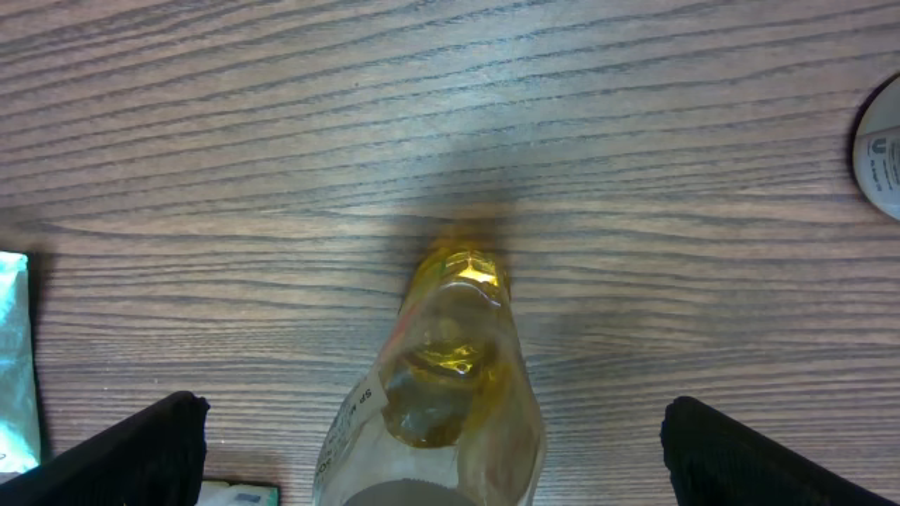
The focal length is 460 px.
> If the teal packet at pixel (23, 440) is tapped gently on its left side as the camera sees it, so it shifts a bit, are the bottle at pixel (436, 440) and the teal packet at pixel (23, 440) closer together or further apart afterwards?
closer together
> If the teal packet at pixel (23, 440) were knocked directly away from the bottle at pixel (436, 440), would it slide toward the right or left edge of the picture?
left
> Were both items moved onto the same ray from the camera without changing their distances, which would be the occluder, the bottle at pixel (436, 440) or the teal packet at pixel (23, 440)?
the bottle
